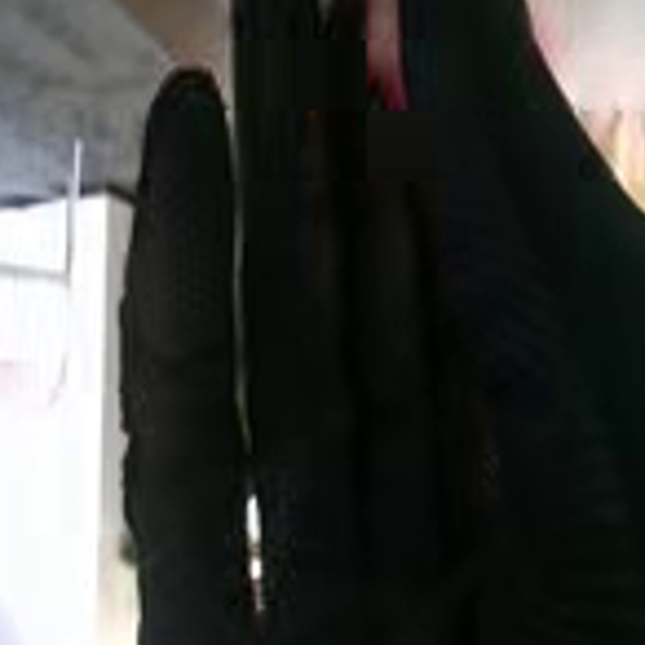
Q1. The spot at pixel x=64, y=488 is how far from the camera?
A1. About 2734 millimeters from the camera.

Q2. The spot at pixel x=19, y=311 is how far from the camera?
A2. About 2769 millimeters from the camera.

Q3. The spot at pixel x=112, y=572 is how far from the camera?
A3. About 2758 millimeters from the camera.

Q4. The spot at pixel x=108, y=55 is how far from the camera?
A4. About 1858 millimeters from the camera.

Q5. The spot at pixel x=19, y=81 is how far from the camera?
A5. About 1944 millimeters from the camera.

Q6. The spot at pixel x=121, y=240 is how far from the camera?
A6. About 2820 millimeters from the camera.

